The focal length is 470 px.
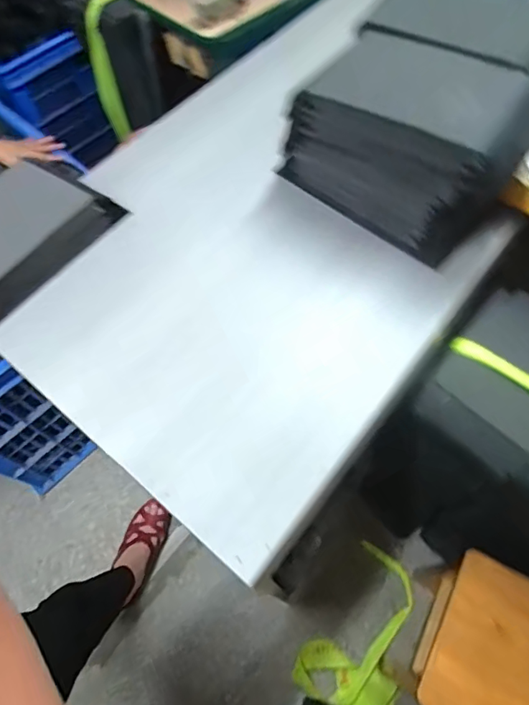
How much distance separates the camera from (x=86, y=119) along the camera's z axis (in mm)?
1555

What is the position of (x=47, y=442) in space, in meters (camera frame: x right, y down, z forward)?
(-0.513, 0.213, 1.131)

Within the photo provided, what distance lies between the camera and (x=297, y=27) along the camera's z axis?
3.036ft

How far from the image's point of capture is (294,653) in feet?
3.409

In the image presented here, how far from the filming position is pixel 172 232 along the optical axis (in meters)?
0.703

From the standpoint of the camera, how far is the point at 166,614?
1100mm

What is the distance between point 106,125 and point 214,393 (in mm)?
1402

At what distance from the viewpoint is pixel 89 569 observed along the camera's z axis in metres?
1.150

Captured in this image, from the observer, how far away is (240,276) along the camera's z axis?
26.40 inches

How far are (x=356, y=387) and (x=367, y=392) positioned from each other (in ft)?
0.047

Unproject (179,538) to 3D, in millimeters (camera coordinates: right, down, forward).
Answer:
(-206, 453, 1166)

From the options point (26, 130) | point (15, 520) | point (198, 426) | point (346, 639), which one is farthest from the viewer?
point (26, 130)

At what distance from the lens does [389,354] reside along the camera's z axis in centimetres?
56.2

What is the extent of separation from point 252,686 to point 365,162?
41.34 inches

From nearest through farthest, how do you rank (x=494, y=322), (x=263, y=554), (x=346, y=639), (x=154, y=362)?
1. (x=263, y=554)
2. (x=154, y=362)
3. (x=494, y=322)
4. (x=346, y=639)

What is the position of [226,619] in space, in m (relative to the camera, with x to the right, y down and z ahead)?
(-0.084, 0.603, 1.085)

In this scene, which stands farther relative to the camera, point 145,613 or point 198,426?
point 145,613

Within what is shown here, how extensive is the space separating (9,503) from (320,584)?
79.6 centimetres

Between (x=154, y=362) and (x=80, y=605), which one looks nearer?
(x=154, y=362)

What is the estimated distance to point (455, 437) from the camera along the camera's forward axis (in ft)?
2.094

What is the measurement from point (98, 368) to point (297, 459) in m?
0.286

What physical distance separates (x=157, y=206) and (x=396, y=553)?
92.0 cm

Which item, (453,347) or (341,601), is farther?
(341,601)
